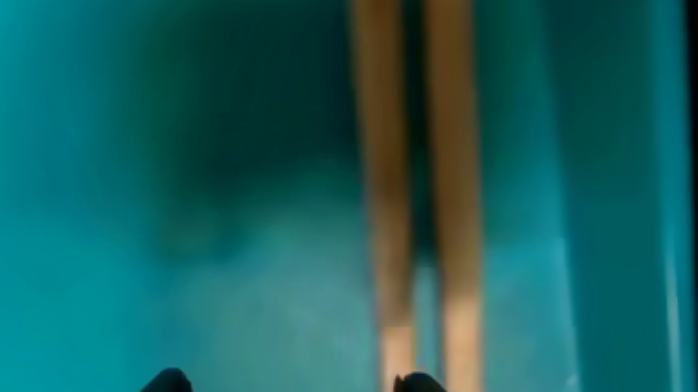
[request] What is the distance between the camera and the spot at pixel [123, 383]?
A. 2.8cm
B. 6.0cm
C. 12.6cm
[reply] C
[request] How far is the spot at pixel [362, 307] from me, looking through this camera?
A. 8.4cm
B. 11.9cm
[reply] B
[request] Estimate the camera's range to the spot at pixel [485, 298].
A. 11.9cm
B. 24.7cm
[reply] A
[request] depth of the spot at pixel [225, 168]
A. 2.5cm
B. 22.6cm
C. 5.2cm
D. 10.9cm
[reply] D
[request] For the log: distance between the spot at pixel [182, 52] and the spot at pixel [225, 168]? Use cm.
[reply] 2.2cm
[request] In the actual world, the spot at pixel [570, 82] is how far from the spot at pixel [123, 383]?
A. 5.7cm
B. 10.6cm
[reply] B
